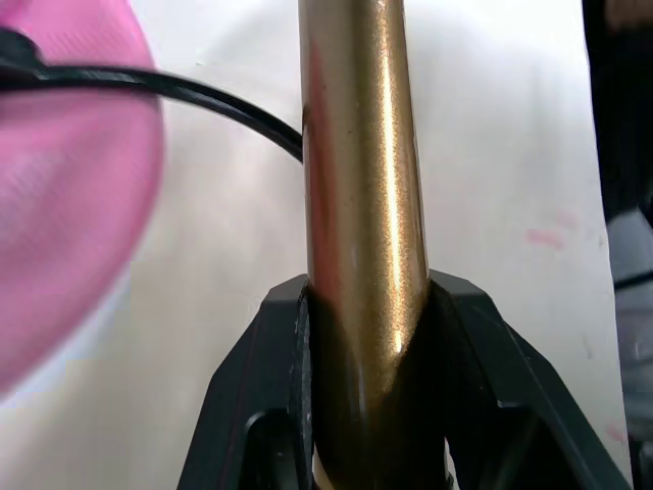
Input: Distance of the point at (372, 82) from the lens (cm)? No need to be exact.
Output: 8cm.
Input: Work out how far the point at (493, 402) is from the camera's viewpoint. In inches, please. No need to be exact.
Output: 2in.
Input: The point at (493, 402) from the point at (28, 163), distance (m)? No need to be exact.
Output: 0.12m.
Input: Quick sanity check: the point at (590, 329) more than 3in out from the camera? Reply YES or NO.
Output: YES.
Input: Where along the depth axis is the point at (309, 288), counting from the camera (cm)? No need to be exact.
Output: 8cm.
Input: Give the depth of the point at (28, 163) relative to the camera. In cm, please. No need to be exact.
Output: 10cm.
